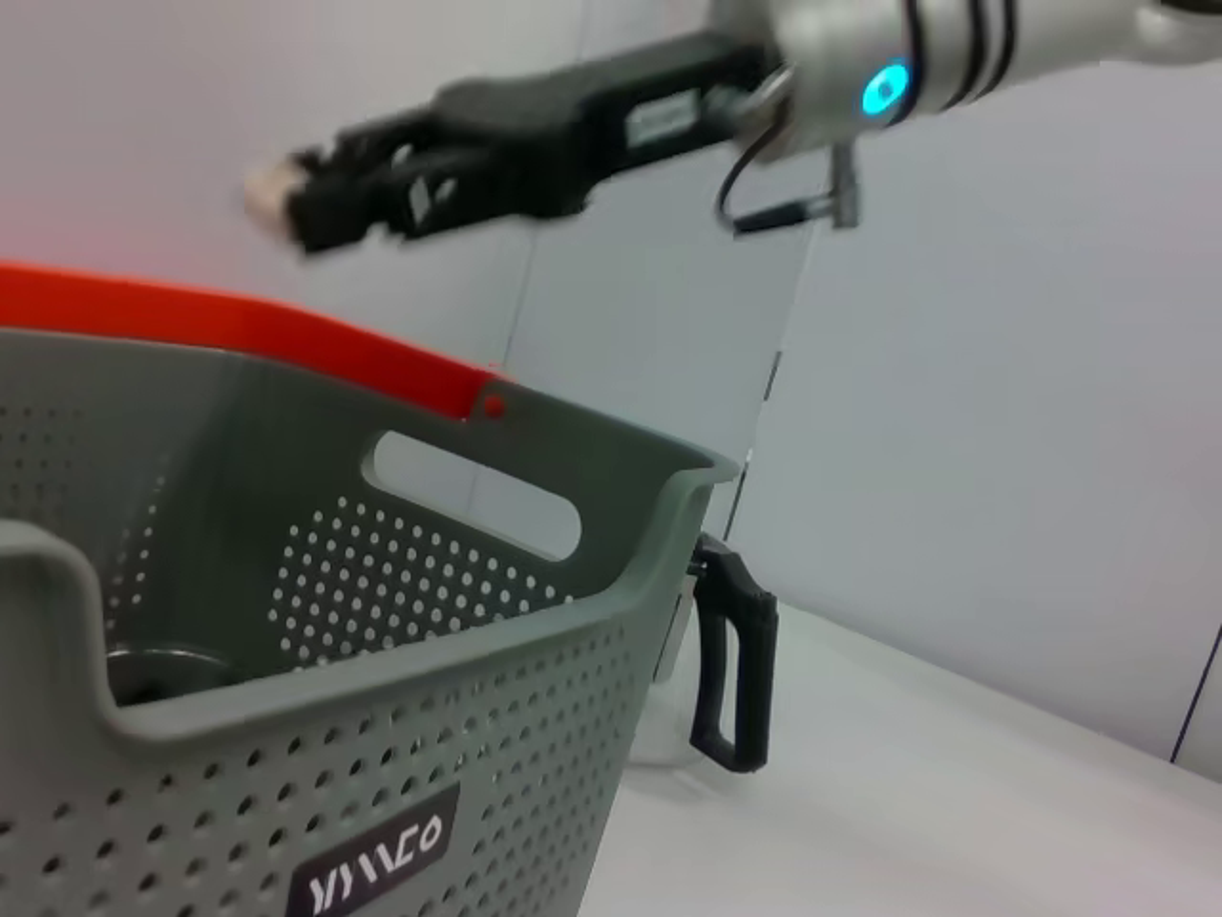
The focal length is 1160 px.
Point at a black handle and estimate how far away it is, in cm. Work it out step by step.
Location: (732, 597)
Edges: (734, 772), (736, 554)
Span in pixels = √((736 - 734)² + (772 - 554)²) = 218 px
Actual span ≈ 11.1 cm
Distance = focal length × actual span / span in pixels = 1160 × 11.1 / 218 = 59.1 cm
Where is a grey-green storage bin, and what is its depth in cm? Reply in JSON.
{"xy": [405, 749], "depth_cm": 27.2}
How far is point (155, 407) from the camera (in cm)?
48.5
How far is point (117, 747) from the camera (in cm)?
19.9
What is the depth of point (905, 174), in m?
0.96
